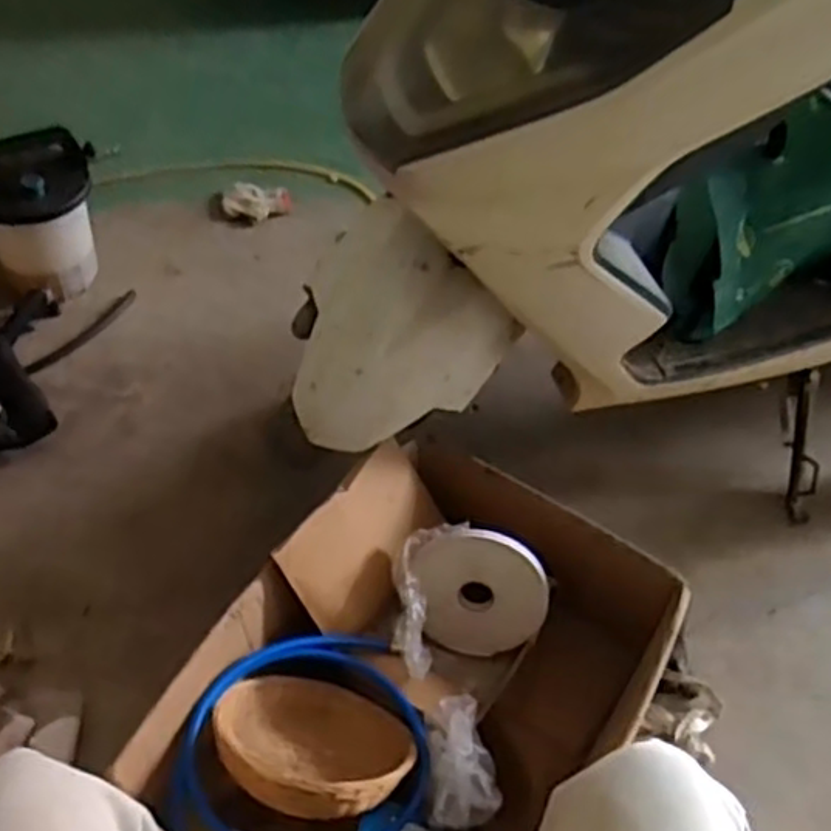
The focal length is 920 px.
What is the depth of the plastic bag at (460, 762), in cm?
93.2
